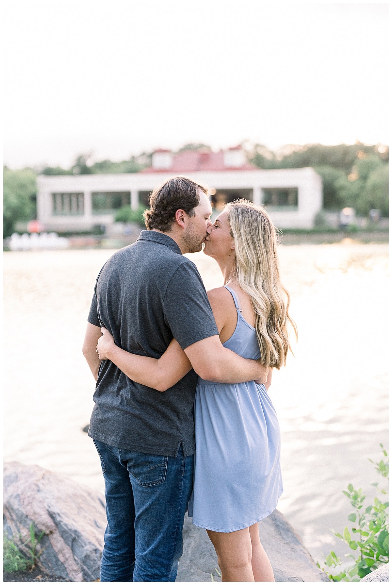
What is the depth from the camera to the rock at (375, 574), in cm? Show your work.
Edges: (361, 579), (388, 578)
True size across the line of sight: about 8.8 cm
Size in pixels = sqrt((388 - 361)^2 + (579 - 578)^2) = 27 px
Focal length: about 530 px
Distance from the camera = focal length * true size / size in pixels = 530 * 8.8 / 27 = 172.7 cm
